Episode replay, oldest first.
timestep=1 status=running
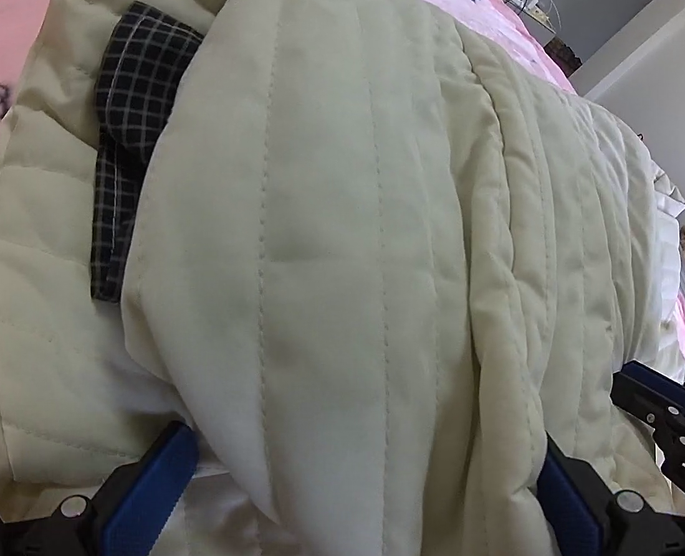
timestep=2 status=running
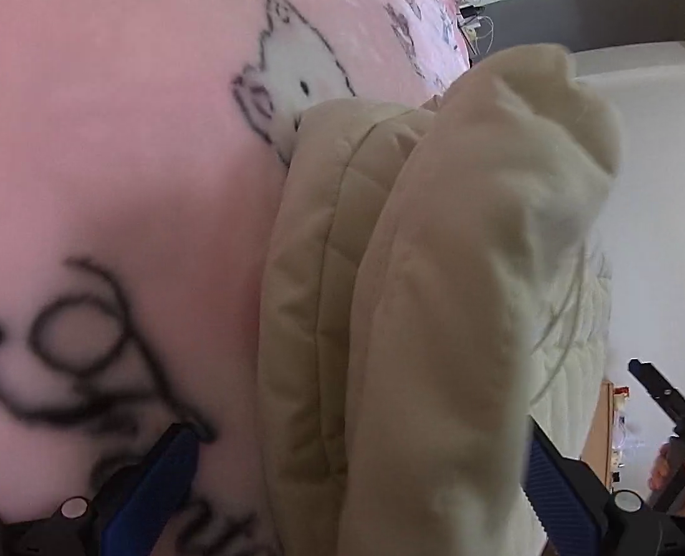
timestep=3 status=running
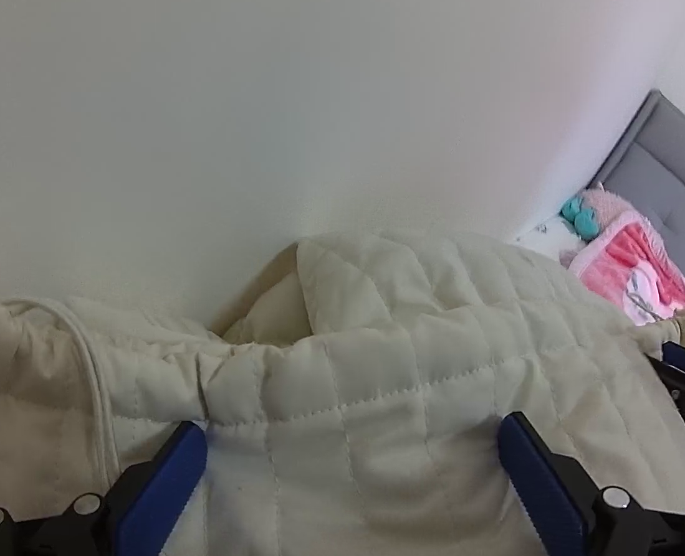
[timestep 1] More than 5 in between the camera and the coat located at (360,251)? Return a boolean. false
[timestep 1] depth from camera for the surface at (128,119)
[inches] about 4.0 in
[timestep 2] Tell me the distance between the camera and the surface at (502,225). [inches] about 3.1 in
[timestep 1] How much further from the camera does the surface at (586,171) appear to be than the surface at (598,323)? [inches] about 0.9 in
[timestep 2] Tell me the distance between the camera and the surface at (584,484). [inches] about 2.6 in
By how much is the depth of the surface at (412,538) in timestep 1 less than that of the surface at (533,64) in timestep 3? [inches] 8.1 in
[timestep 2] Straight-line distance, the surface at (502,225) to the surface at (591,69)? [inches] about 114.1 in
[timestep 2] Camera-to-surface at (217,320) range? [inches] about 5.0 in
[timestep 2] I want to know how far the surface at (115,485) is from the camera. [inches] about 2.7 in
